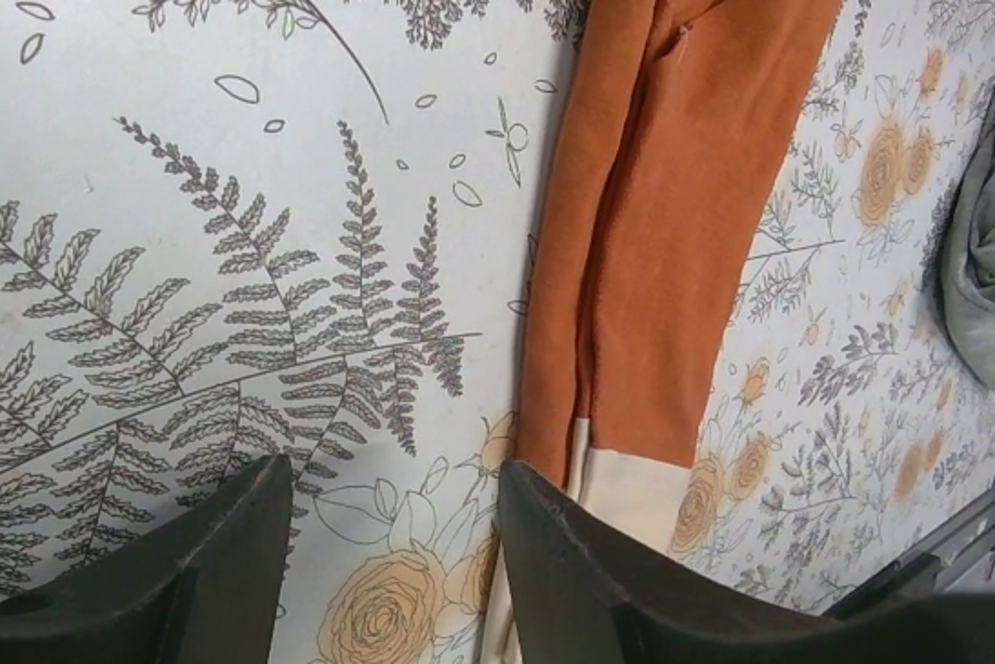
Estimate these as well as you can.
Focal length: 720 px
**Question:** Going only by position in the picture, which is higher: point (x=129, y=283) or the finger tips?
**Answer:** point (x=129, y=283)

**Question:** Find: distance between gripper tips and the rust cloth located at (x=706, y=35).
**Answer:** 14.7 cm

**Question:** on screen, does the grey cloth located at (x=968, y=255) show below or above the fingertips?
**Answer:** above

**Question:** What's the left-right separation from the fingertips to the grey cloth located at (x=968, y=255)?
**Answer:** 29.4 cm right

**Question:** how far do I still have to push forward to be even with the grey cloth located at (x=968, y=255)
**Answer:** 20.5 cm

